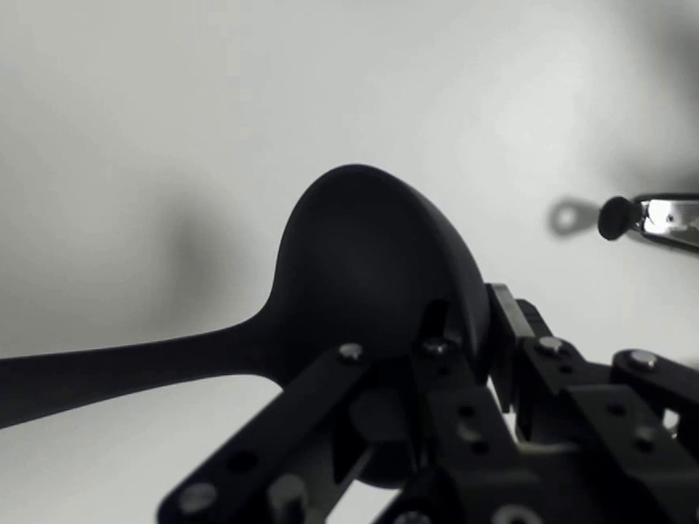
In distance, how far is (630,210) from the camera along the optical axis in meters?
0.286

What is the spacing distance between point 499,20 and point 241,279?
7.80 inches

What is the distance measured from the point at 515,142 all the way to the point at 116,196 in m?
0.216

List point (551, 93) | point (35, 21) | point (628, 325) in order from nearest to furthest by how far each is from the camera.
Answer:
point (35, 21) → point (551, 93) → point (628, 325)

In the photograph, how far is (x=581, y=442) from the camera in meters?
0.095

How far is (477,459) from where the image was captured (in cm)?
8.5

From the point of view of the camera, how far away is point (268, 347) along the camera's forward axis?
0.209 m

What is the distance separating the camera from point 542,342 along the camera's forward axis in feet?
0.424

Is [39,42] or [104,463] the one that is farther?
[104,463]

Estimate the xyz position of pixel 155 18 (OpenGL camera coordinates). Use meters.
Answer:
(-0.096, 0.120, -0.273)

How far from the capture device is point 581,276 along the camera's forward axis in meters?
0.322

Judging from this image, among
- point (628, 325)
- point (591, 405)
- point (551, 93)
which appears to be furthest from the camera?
point (628, 325)

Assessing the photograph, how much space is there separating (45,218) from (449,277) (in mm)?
222

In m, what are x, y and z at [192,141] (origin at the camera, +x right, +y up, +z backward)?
(-0.081, 0.062, -0.285)

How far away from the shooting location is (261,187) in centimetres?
29.3

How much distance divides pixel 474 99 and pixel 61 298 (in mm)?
244

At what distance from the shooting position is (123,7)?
0.888ft

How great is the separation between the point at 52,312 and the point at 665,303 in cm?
35.4

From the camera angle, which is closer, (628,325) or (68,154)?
(68,154)

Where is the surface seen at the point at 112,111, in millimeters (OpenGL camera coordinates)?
(-118, 76, -278)

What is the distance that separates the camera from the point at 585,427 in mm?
94

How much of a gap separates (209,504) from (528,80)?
11.11 inches
